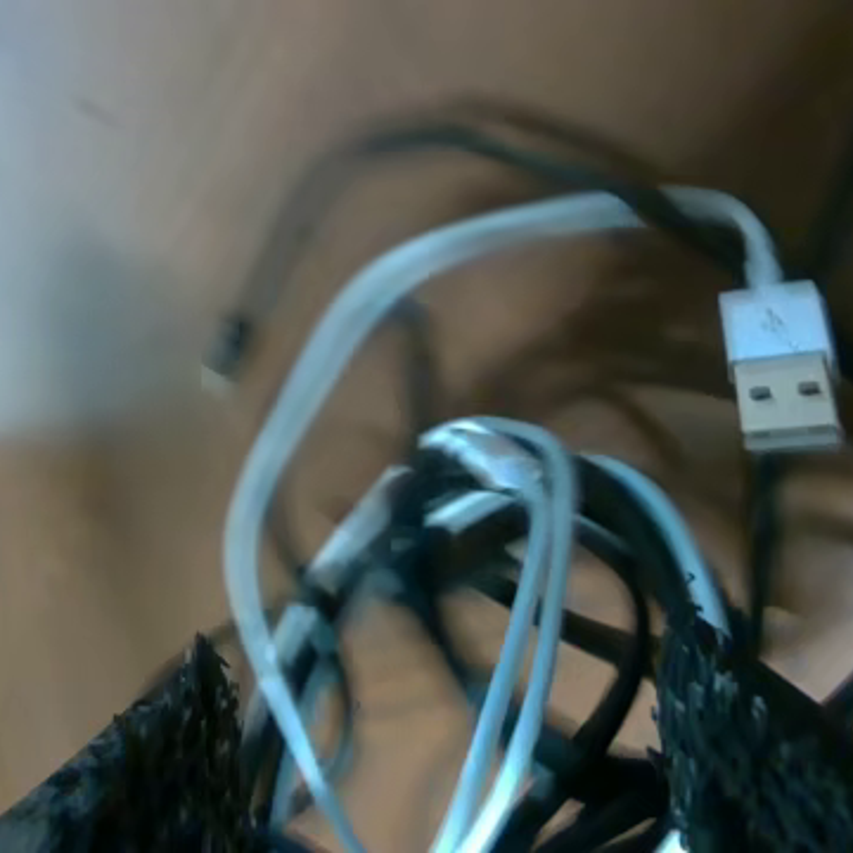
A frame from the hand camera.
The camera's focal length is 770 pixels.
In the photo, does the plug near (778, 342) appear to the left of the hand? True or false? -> false
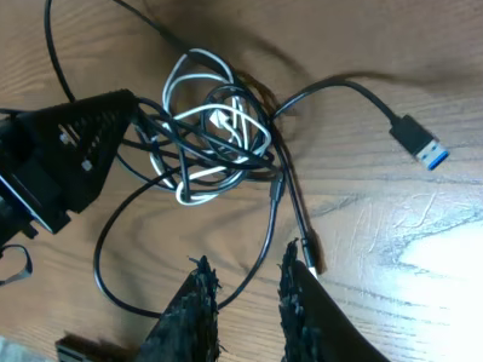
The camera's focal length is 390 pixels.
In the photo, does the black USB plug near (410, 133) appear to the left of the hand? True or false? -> false
